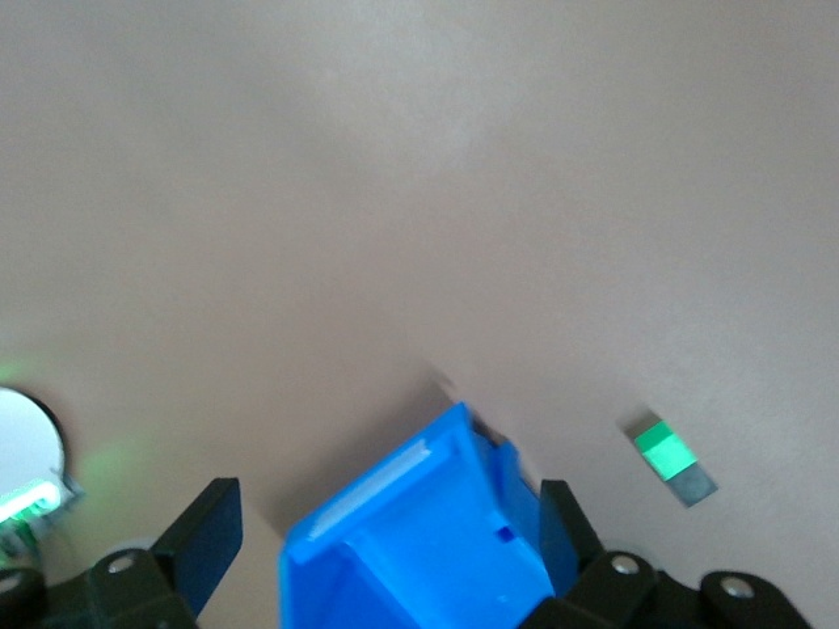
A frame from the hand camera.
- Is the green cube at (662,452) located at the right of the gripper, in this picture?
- Yes.
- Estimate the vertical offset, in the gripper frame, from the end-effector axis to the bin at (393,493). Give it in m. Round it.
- The up/down move of the end effector in its own frame that lines it up with the bin at (393,493) is 0.13 meters down.
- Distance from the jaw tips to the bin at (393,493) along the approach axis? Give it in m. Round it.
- 0.31 meters in the pointing direction.
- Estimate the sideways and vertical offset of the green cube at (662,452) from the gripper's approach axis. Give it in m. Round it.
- It's 0.25 meters right and 0.10 meters down in the gripper's frame.
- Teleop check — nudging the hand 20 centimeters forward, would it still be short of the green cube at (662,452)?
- Yes.
